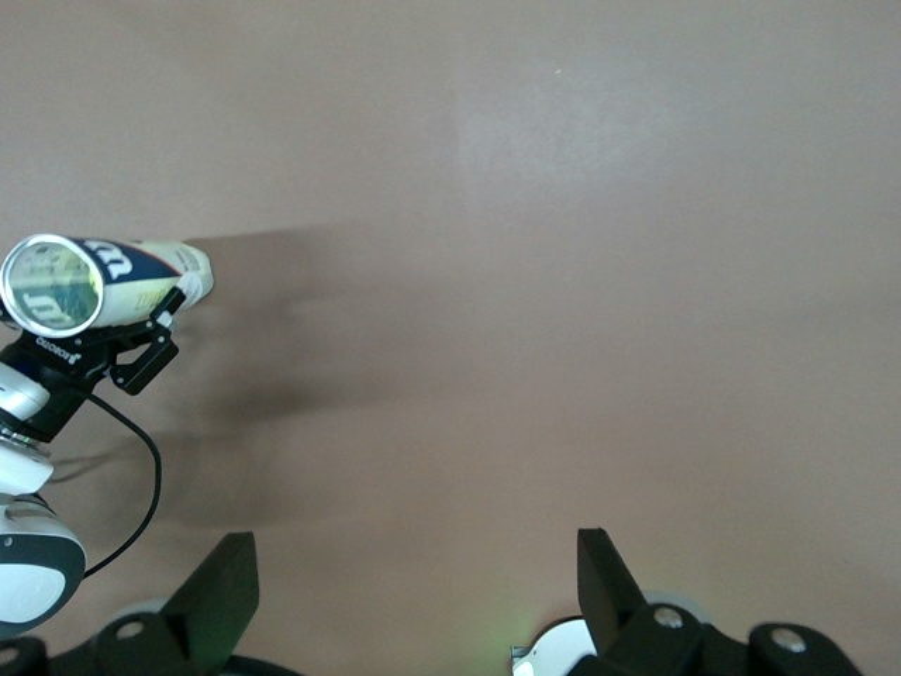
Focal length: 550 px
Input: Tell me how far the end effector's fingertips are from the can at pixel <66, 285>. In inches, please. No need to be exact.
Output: Distance from the claw tips to the can at pixel <66, 285> is estimated at 15 in.
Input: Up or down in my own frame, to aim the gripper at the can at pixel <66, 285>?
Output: In gripper coordinates, pointing straight at the can at pixel <66, 285> requires the gripper to move up.
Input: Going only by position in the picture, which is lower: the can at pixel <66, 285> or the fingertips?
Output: In the picture, the fingertips appear lower than the can at pixel <66, 285>.
